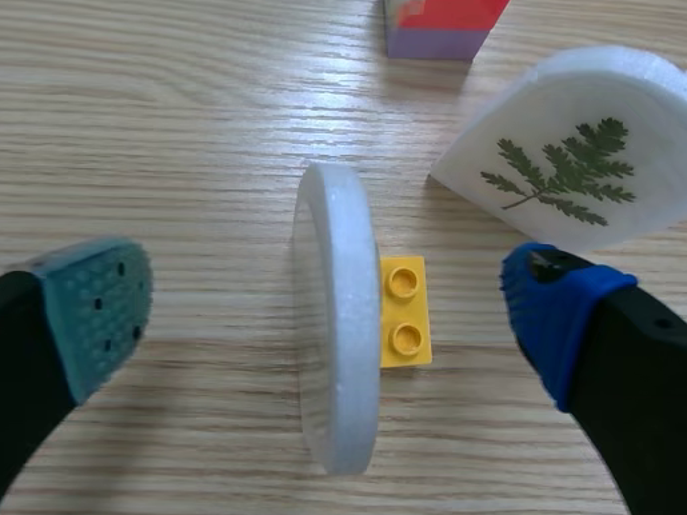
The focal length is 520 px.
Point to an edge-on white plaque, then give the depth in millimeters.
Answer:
[336,331], 90 millimeters

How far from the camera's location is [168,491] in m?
0.162

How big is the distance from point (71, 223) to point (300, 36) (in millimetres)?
101

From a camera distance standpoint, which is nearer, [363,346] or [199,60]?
[363,346]

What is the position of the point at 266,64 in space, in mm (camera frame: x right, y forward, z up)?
(-27, 185, 68)

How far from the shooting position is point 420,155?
0.184 meters

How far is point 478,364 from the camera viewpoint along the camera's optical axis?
17.4 cm

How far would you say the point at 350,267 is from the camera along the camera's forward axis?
92 mm

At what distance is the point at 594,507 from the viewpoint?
0.171 metres

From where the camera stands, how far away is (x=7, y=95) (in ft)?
0.576

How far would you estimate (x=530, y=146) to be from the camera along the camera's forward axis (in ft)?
0.430

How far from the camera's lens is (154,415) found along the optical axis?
0.541ft

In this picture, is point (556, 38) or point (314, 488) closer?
point (314, 488)

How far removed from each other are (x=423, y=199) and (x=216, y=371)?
89mm

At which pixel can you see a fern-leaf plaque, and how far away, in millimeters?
(594,163), 123 millimeters

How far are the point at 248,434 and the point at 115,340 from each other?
2.62 inches

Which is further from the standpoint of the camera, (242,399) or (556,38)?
(556,38)

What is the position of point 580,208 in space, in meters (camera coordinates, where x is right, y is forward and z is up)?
(0.067, 0.144, 0.014)

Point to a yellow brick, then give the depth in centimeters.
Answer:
[403, 311], 15.5 centimeters

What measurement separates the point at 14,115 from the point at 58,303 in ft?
0.367
